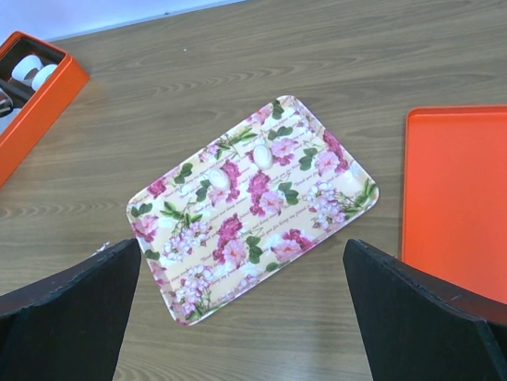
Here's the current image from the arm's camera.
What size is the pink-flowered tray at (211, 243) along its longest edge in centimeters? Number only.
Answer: 29.6
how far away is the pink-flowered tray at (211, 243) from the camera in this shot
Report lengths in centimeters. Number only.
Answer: 47.8
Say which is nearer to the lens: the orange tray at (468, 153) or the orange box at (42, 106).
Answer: orange tray
